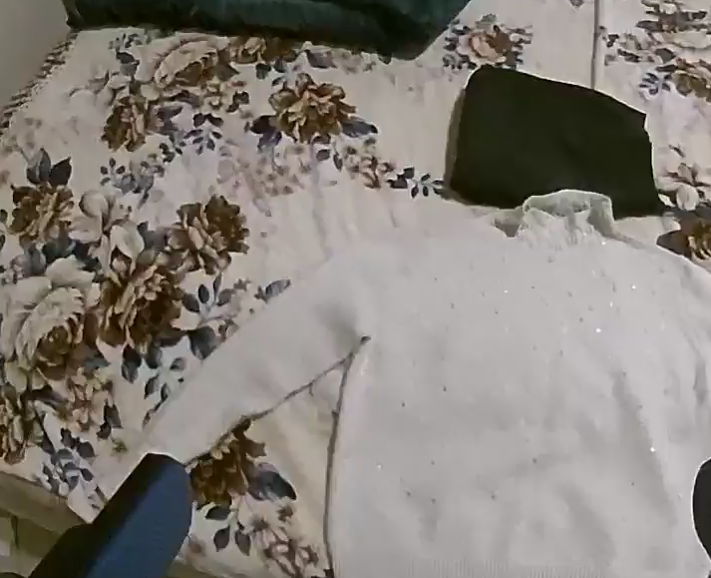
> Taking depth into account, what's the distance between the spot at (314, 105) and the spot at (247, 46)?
237 mm
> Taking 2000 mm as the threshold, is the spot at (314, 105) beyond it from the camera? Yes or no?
no
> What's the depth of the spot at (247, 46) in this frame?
1121 mm
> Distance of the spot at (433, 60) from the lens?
1060 mm
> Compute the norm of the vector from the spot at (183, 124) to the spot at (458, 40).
532 mm
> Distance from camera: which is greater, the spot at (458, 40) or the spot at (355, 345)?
the spot at (458, 40)
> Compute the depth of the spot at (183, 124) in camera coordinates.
1022 mm
